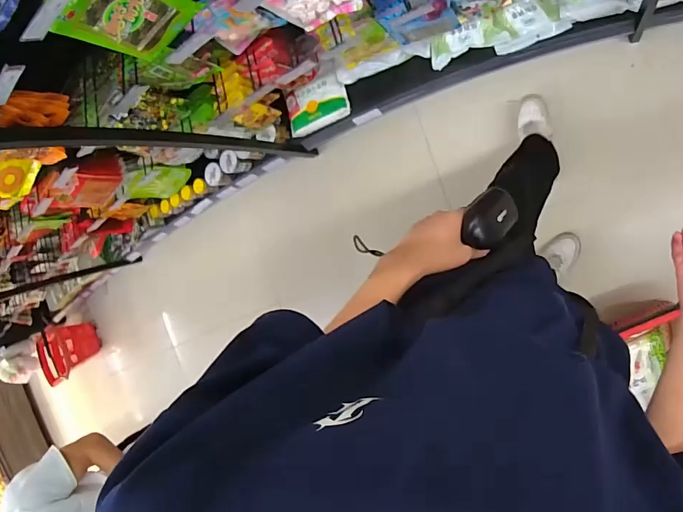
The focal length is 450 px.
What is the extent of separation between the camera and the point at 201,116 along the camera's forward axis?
1280 millimetres

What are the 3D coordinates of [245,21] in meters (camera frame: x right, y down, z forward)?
(-0.249, -0.513, 0.892)

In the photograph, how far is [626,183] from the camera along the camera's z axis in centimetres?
119.9

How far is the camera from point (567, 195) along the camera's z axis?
131.8 cm

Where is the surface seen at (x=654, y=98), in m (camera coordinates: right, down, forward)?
(0.931, -0.539, 1.094)

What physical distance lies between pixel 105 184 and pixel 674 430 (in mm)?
1562

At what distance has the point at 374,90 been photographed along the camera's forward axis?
1.407 m

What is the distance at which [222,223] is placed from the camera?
1888 mm

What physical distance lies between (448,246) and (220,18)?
28.05 inches

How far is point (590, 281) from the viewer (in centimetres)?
129.2

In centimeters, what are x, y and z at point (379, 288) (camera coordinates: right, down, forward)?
(4.4, 3.7, 51.1)

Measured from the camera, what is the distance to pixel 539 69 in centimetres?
125.6

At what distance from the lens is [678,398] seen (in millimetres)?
371

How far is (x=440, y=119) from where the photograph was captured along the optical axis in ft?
4.701
